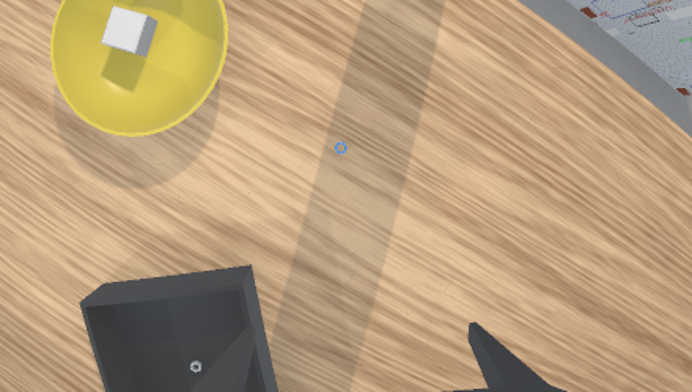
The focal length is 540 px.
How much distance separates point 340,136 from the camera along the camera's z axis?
463 millimetres

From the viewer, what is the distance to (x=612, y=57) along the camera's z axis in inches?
41.82

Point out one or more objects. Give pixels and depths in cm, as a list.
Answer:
- block [129,30]: 40.4 cm
- bin [170,342]: 48.0 cm
- bowl [172,52]: 44.1 cm

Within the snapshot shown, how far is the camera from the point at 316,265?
47.8cm

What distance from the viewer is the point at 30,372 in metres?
0.484

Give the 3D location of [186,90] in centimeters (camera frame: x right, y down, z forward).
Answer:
(-13.6, -8.9, 43.7)

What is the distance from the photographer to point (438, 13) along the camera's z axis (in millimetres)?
451

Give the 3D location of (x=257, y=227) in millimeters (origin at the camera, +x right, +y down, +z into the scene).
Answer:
(-79, 28, 471)

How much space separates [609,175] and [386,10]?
0.265m

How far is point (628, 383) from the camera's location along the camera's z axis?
515 millimetres

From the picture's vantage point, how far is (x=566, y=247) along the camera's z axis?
19.19 inches

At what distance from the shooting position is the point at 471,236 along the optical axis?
1.578ft
